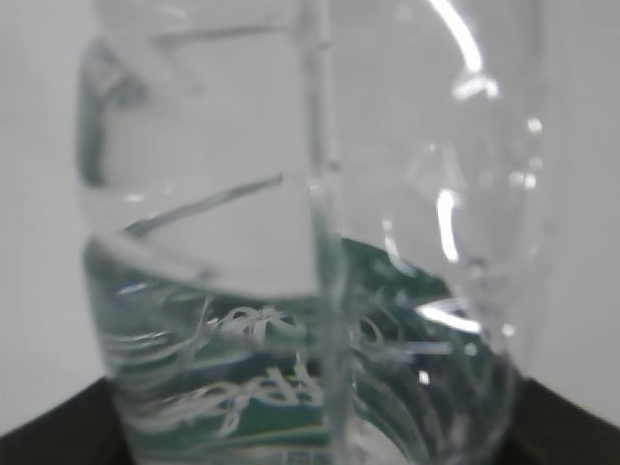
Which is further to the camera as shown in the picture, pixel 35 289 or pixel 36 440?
pixel 35 289

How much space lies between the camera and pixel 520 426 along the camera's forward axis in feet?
0.22

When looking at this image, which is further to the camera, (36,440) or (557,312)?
(557,312)

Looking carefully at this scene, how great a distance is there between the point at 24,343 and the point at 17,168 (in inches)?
4.81

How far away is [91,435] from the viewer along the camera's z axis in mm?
64

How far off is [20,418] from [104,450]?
31.9 centimetres

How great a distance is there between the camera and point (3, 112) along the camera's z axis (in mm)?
331

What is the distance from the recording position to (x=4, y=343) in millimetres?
305

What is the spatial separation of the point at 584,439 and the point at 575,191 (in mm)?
282

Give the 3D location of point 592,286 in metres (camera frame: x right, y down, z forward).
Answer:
(0.173, 0.044, 0.297)

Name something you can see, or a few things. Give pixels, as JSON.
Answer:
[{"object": "bottle", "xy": [310, 243]}]

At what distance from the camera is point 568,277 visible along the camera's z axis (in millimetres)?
302

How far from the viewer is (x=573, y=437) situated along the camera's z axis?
64mm

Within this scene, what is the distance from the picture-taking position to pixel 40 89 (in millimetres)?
362

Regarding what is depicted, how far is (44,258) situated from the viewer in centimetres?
36.1

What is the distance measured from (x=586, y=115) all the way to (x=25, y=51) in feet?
1.30

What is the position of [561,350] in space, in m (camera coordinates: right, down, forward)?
(0.156, 0.085, 0.300)
